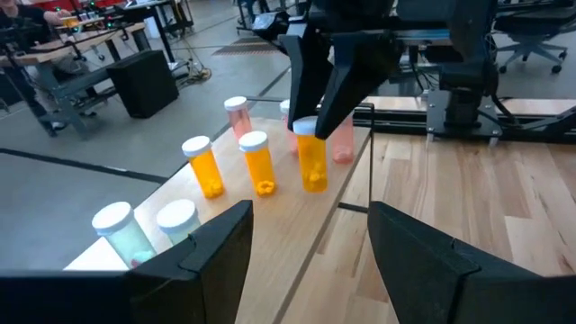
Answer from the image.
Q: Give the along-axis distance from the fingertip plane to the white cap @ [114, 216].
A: Roughly 86 mm.
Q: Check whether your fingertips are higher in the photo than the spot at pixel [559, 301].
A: Yes.
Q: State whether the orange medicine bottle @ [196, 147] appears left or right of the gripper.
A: Left.
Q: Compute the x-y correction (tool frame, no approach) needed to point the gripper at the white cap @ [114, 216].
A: Left: 137 mm; down: 51 mm.
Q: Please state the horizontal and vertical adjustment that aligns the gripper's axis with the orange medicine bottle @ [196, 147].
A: Left: 98 mm; down: 23 mm.
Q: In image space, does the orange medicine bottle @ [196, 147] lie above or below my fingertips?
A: Above.
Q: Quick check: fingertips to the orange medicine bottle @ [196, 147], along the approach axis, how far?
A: Roughly 166 mm.
